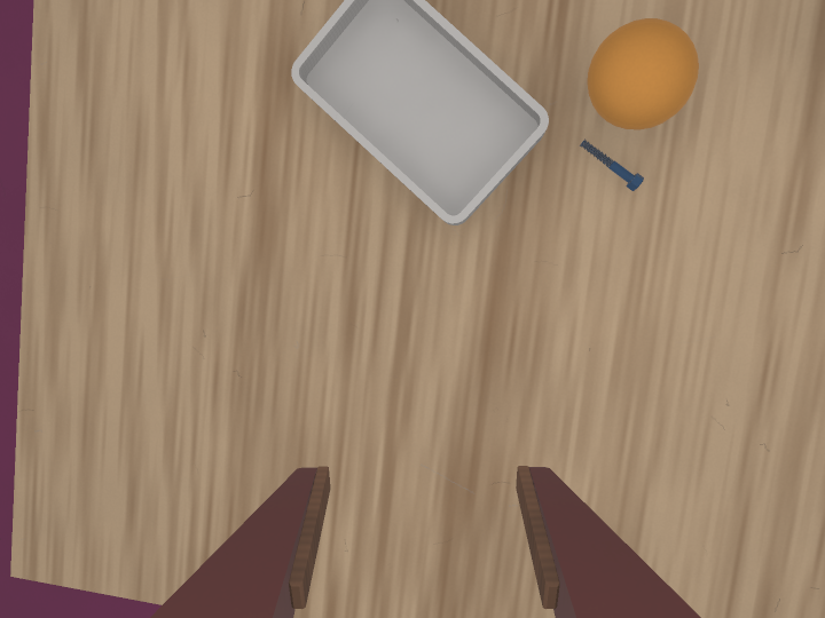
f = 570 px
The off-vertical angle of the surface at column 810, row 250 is 90 deg.
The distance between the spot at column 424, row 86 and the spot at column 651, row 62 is 2.7 inches.
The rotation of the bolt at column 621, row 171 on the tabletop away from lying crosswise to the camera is 38 deg.
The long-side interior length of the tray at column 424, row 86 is 2.8 inches.
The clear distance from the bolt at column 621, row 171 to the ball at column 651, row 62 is 0.3 inches.
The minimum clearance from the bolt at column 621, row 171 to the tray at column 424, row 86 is 0.5 inches.
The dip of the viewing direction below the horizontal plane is 81 deg.
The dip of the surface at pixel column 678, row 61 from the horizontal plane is 25 deg.
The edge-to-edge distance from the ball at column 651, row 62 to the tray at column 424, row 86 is 0.5 inches.
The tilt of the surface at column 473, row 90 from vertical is 90 deg.
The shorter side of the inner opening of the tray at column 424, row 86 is 1.6 inches.
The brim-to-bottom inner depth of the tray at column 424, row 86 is 0.3 inches.
